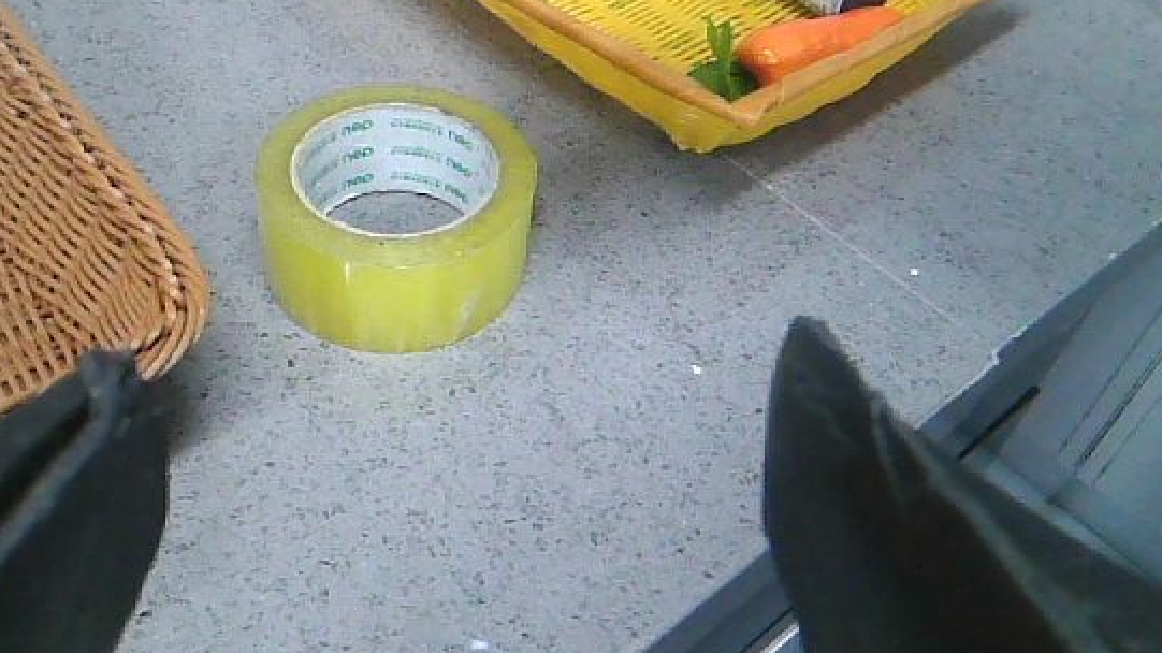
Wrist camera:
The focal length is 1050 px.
How wide is the tape located at <389, 293> where the fingers would close on it (cm)? Leave out the unit.
Answer:
10.1
camera to the tape located at <389, 293> distance pls
(Unit: cm) Leave out the unit.
Answer:
38.3
How far is the tape located at <389, 293> from the carrot located at <776, 50> (cm)? Leave out the unit.
Answer:
23.0
What is the distance between the camera and the carrot located at <776, 50> (cm)? Leave out the unit.
Answer:
49.6
